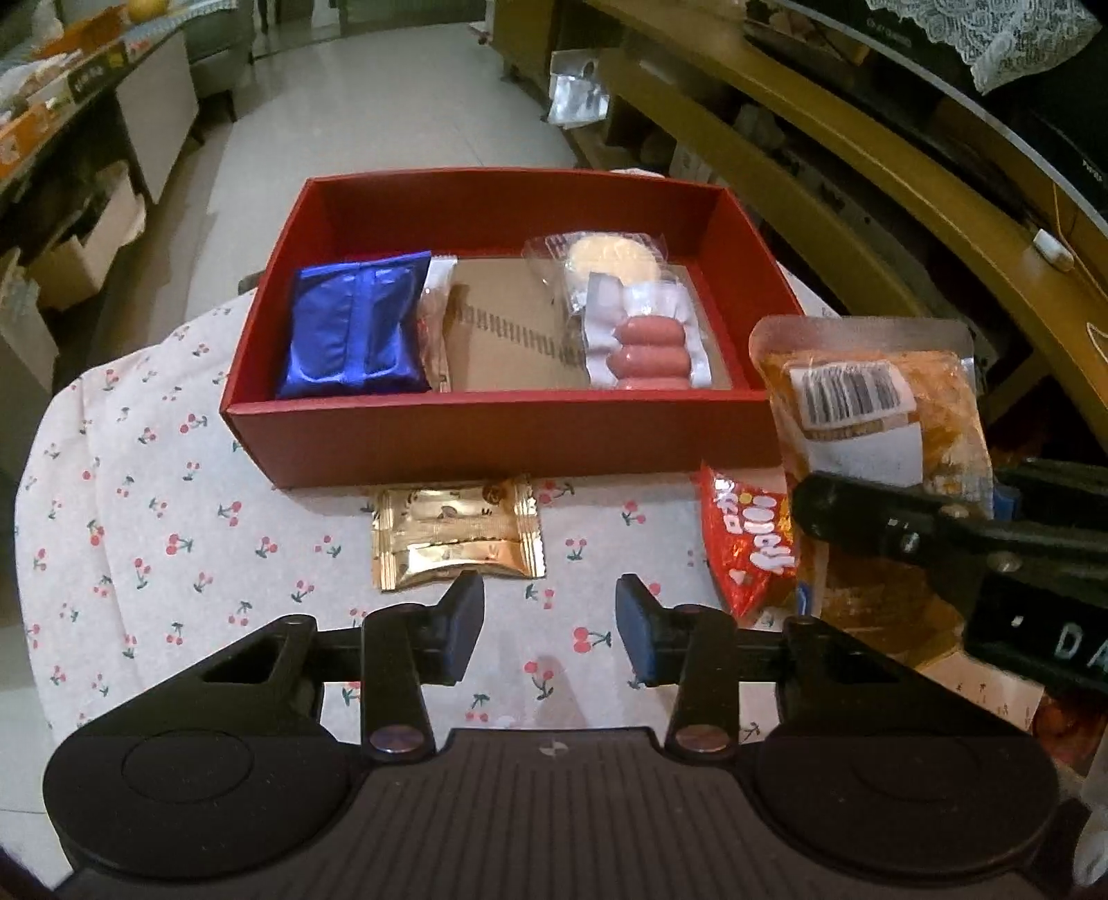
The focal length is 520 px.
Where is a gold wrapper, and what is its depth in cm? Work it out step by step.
Position in the image: (429, 532)
Endpoints: (373, 540), (538, 526)
Span in the image = sqrt((538 - 373)^2 + (540 - 526)^2) = 166 px
Actual span ≈ 7.9 cm
Distance = focal length * actual span / span in the image = 520 * 7.9 / 166 = 24.7 cm
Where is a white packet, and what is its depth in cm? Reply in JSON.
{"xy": [609, 304], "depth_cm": 25.5}
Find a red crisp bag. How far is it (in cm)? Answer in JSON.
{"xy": [748, 526], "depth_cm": 24.6}
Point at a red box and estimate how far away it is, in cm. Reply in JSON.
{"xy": [459, 435], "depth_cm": 21.6}
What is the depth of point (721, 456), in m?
0.26
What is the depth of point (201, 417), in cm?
25.2
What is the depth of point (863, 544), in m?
0.11
